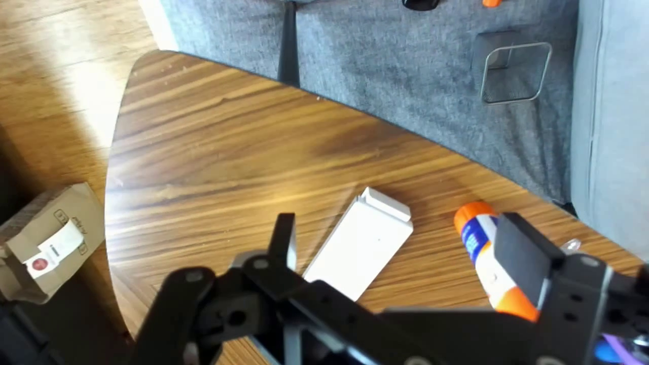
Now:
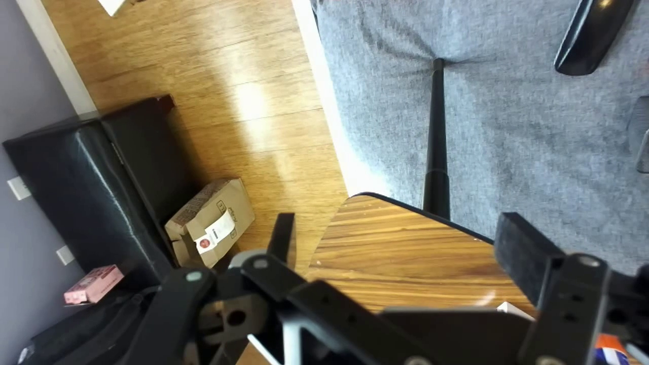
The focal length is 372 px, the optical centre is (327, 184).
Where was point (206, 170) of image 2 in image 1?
[37, 177]
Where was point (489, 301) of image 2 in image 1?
[350, 192]
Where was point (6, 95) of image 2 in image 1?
out of view
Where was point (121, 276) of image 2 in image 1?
out of view
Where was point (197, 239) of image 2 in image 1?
[28, 260]
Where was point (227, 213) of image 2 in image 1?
[70, 224]
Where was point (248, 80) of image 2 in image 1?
[80, 59]
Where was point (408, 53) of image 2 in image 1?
out of view
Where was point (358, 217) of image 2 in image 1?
[158, 92]
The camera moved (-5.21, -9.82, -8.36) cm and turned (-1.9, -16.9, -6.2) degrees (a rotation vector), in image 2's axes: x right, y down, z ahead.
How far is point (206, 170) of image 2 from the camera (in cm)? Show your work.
Match in image 1: (37, 177)
Lens distortion: small
Without the rotation = (37, 177) rotated by (1.9, 16.9, 6.2) degrees = (186, 145)
Parallax in y = 145 - 170 = -25 px
Pixels from centre = 145 - 184 = -39 px
Depth = (focal length × move down - pixels from centre × move ahead) / parallax = (372 × (-9.82) - (-39) × (-8.36)) / (-25) = (-3653.04 - 326.04) / (-25) = -3979.08 / (-25) = 159.2 cm
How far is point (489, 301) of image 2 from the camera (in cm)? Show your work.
Match in image 1: (350, 192)
Lens distortion: small
Without the rotation = (350, 192) rotated by (1.9, 16.9, 6.2) degrees = (465, 189)
Parallax in y = 189 - 301 = -112 px
Pixels from centre = 189 - 184 = 5 px
Depth = (focal length × move down - pixels from centre × move ahead) / parallax = (372 × (-9.82) - 5 × (-8.36)) / (-112) = (-3653.04 - (-41.8)) / (-112) = -3611.24 / (-112) = 32.2 cm
